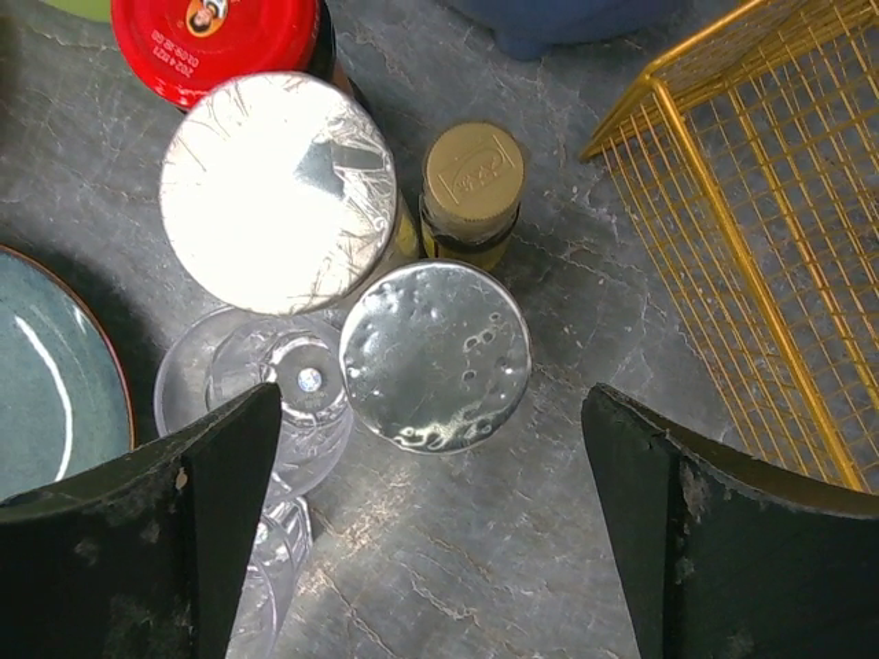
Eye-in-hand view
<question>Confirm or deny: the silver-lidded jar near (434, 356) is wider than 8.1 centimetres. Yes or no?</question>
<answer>no</answer>
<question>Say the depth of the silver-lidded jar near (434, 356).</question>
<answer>15.4 centimetres</answer>
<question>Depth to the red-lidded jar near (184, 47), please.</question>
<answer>16.8 centimetres</answer>
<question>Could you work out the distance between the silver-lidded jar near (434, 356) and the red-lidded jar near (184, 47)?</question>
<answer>12.6 centimetres</answer>
